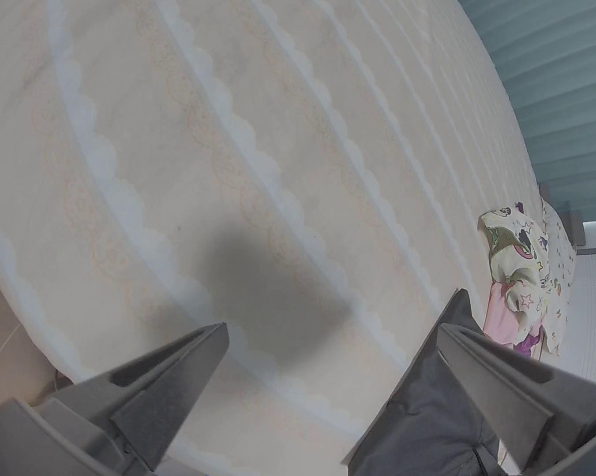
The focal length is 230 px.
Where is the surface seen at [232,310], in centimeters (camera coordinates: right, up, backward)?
(-3.7, -4.0, -12.5)

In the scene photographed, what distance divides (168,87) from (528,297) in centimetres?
52.0

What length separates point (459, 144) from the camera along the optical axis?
278mm

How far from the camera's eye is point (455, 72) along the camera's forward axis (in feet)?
1.03

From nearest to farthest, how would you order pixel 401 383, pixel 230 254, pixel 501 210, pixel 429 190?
pixel 230 254 < pixel 401 383 < pixel 429 190 < pixel 501 210

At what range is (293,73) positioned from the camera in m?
0.15

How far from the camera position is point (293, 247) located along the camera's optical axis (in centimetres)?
14.5

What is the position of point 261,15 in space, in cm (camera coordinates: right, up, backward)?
(-3.6, 17.7, -13.5)

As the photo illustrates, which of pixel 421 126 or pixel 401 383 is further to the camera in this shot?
pixel 421 126

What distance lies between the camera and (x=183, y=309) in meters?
0.11

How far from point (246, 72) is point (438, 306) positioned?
28.8cm

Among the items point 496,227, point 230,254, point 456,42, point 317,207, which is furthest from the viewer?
point 456,42

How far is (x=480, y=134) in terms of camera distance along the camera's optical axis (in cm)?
33.8

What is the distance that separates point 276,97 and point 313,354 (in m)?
0.18

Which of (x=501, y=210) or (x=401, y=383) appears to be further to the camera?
(x=501, y=210)

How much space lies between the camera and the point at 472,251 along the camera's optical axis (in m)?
0.28

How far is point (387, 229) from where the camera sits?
7.38 inches

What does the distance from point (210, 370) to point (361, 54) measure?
0.914 ft

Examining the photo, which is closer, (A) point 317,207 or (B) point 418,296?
(A) point 317,207

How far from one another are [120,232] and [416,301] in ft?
0.78

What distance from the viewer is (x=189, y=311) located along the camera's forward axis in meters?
0.11

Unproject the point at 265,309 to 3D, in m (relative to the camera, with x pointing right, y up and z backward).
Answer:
(-0.020, -0.042, -0.135)

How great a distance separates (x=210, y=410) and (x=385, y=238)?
0.18 meters
